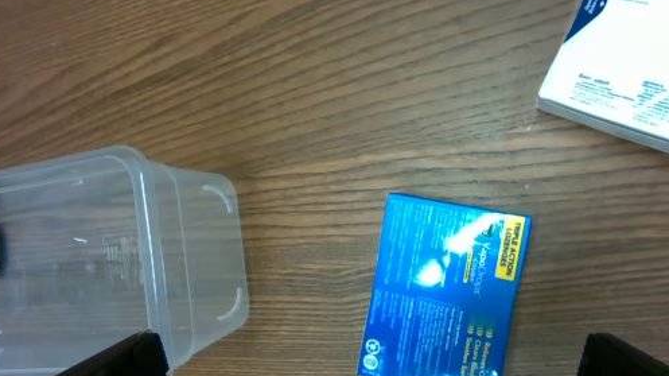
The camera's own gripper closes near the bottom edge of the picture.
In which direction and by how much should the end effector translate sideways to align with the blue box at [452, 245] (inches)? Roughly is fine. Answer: Right 2 inches
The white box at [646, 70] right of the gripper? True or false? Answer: True
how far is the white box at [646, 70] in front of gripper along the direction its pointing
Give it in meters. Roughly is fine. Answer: 0.14 meters
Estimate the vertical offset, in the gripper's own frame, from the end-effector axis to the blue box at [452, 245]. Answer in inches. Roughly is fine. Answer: Down 2 inches
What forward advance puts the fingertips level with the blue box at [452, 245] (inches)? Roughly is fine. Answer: 5 inches
